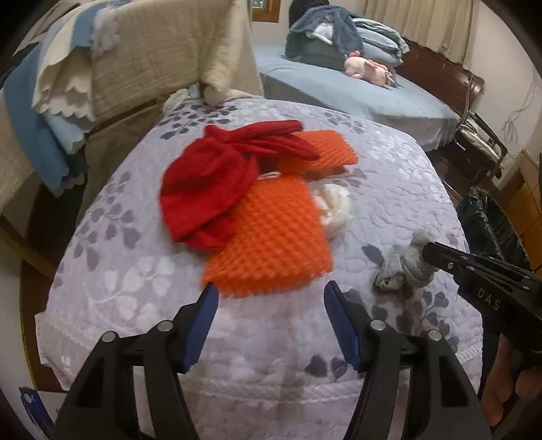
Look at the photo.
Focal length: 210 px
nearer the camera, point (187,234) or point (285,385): Point (285,385)
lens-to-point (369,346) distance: 65 millimetres
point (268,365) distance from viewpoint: 141 millimetres
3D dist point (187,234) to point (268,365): 128 millimetres
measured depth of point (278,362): 143 millimetres
